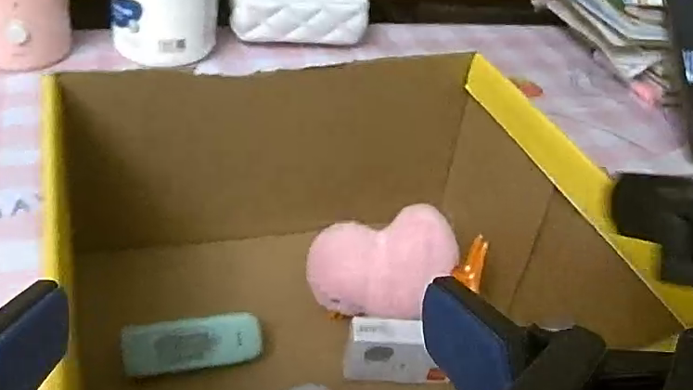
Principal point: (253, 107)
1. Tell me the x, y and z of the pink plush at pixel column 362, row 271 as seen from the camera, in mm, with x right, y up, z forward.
(56, -74, 338)
